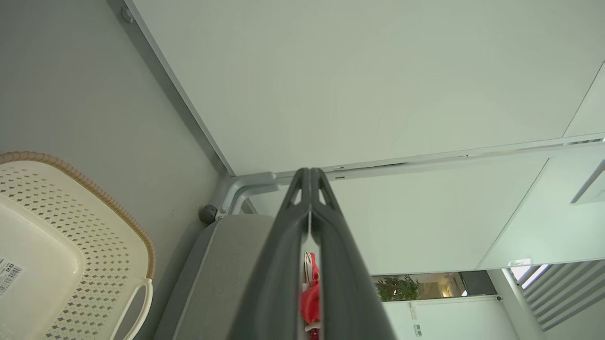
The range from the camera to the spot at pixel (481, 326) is 304 centimetres.
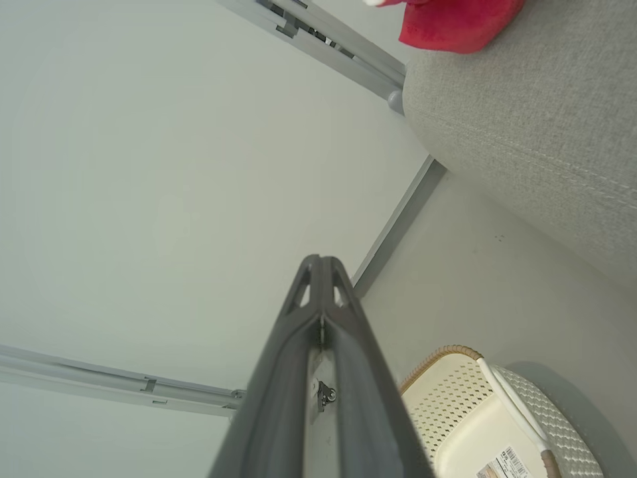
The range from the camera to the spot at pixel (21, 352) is 81 centimetres.
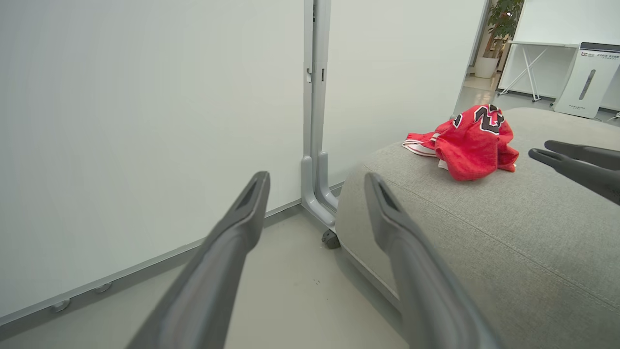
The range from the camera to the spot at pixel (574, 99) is 234 centimetres.
